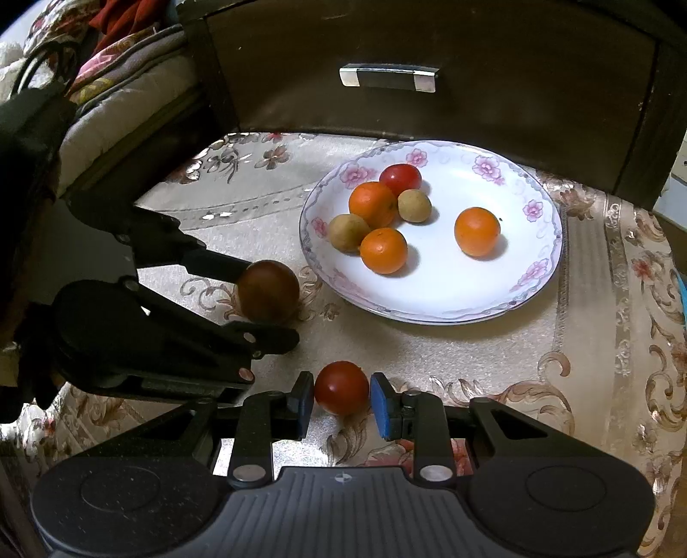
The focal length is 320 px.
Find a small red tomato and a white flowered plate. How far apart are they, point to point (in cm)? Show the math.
Small red tomato: at (341, 387), depth ≈ 13.1 cm
White flowered plate: at (536, 267), depth ≈ 16.4 cm
Gap across the image ≈ 12.9 cm
Depth gap = 16.4 - 13.1 = 3.3 cm
Distance = √(gap across the image² + depth gap²) = √(12.9² + 3.3²) = 13.3 cm
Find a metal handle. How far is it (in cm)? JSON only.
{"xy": [387, 78], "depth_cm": 21.9}
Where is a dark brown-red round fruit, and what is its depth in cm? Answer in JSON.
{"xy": [269, 291], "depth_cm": 18.4}
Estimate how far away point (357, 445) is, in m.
0.154
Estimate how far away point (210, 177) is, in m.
0.324
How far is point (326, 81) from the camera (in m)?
0.262
